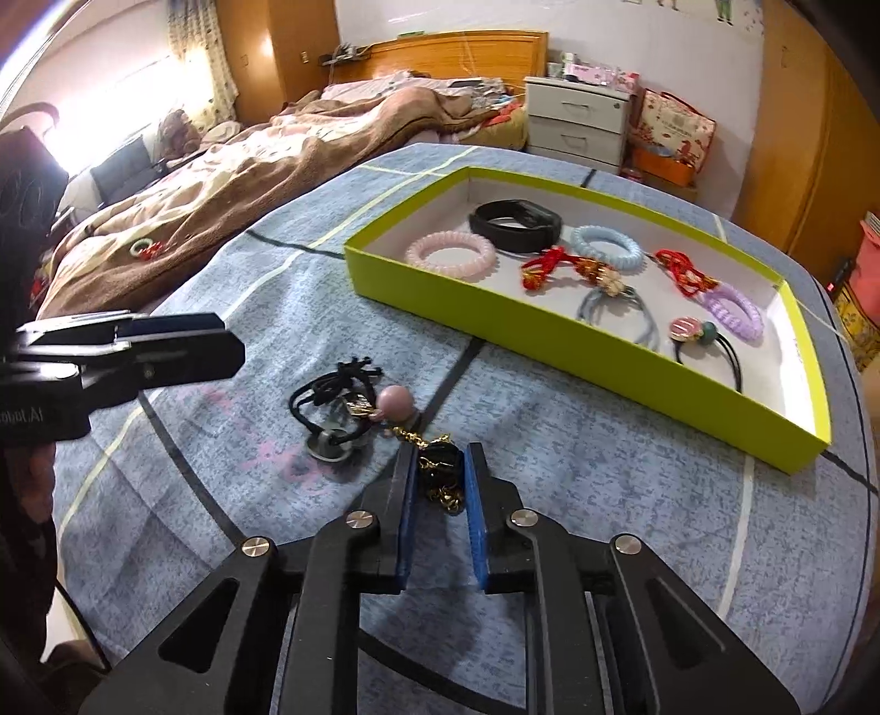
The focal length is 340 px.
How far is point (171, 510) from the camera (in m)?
0.11
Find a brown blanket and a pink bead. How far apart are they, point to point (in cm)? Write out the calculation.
Brown blanket: at (270, 165), depth ≈ 61.8 cm
Pink bead: at (395, 403), depth ≈ 13.7 cm
Gap across the image ≈ 62.0 cm
Depth gap = 61.8 − 13.7 = 48.1 cm
Distance = √(gap across the image² + depth gap²) = √(62.0² + 48.1²) = 78.5 cm
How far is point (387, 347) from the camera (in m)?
0.17
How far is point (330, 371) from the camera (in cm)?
16.0
